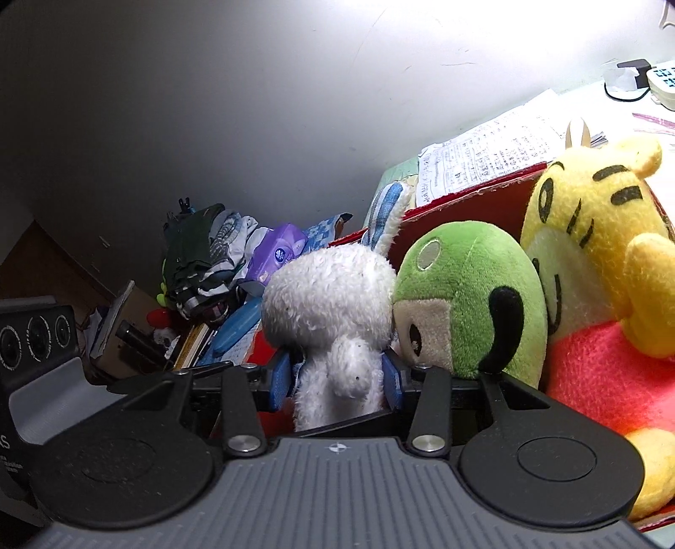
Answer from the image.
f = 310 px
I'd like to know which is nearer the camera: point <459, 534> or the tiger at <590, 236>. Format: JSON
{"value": "point <459, 534>"}
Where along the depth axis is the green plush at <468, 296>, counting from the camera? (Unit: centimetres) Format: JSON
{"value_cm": 10.5}
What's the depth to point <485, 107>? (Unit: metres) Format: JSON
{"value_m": 0.461}
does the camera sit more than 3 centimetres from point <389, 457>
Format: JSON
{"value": true}
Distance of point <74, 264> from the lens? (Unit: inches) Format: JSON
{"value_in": 66.7}
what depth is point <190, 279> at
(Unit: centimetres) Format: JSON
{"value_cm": 66.5}
